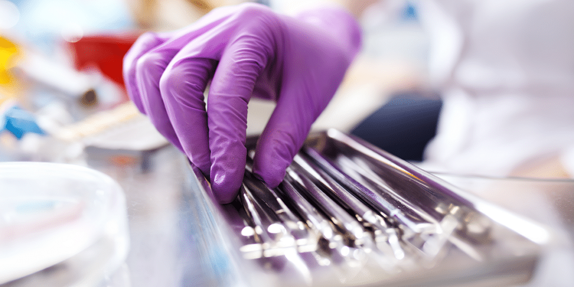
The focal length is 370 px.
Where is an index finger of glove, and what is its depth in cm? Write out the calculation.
Position in the image: (232, 112)
Endpoints: (220, 200), (244, 35)
Size in pixels = sqrt((244 - 220)^2 + (200 - 35)^2) = 167 px
Real size ≈ 8.5 cm
Distance from the camera = focal length * real size / size in pixels = 370 * 8.5 / 167 = 18.8 cm
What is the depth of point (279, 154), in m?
0.192
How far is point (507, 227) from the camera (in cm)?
13.3
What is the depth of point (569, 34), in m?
0.270
